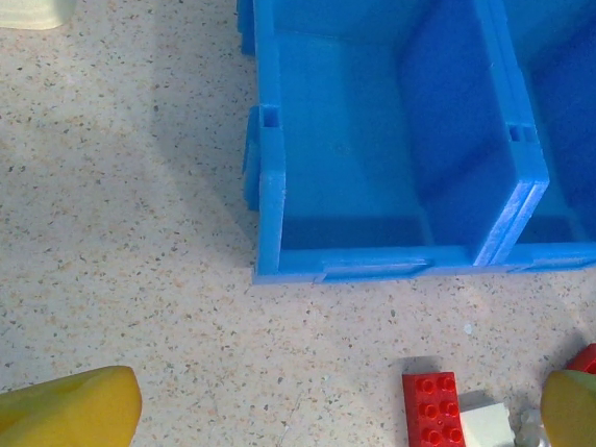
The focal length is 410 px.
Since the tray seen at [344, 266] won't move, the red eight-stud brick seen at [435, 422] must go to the left in the image to meet it.
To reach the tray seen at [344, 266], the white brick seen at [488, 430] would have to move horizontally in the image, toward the left.
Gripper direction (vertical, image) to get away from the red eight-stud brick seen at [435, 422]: up.
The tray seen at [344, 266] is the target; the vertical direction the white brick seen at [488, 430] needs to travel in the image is up.
